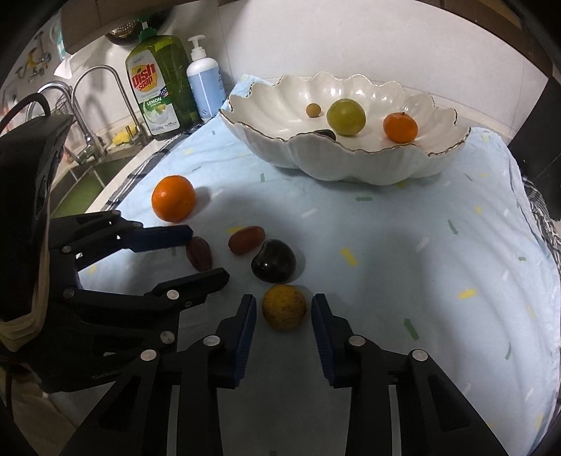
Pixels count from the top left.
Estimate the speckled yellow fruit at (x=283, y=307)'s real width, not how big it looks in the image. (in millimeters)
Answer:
25
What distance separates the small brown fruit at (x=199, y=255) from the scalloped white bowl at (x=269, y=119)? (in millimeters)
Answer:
219
